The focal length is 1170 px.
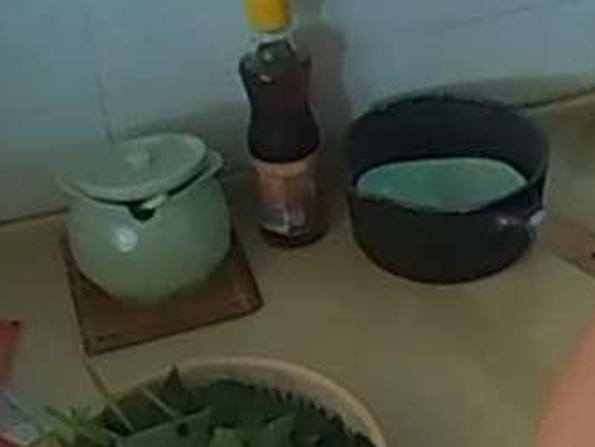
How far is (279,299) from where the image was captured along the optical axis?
92.5cm

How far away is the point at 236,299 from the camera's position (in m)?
0.91

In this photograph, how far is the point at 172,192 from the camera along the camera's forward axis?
0.85 m

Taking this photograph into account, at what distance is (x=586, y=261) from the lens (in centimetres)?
79.8

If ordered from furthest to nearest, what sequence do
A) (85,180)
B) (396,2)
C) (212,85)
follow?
1. (212,85)
2. (396,2)
3. (85,180)

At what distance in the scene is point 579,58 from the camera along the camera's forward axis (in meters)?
1.02

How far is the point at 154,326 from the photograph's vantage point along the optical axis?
0.89 m

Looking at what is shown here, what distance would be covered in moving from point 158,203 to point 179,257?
5.3 cm

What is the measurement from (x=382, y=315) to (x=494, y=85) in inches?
9.02

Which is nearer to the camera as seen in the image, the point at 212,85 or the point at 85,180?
the point at 85,180

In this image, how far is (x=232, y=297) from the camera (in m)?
0.91

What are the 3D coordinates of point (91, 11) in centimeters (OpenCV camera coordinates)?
(-16.2, -16.6, 93.0)

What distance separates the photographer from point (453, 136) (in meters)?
1.00

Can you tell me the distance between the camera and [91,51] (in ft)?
3.19

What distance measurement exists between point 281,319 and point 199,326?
0.07 m

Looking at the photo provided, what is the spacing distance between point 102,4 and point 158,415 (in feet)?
1.17

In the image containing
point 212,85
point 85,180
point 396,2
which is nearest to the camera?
point 85,180

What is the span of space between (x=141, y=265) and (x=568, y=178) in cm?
39.8

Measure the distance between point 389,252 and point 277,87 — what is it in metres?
0.15

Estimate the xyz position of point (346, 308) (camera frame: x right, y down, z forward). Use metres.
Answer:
(0.039, 0.069, 0.940)

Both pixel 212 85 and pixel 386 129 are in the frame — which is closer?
pixel 386 129

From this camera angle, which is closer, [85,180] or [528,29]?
[85,180]

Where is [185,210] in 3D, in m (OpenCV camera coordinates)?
(-0.082, -0.009, 0.861)
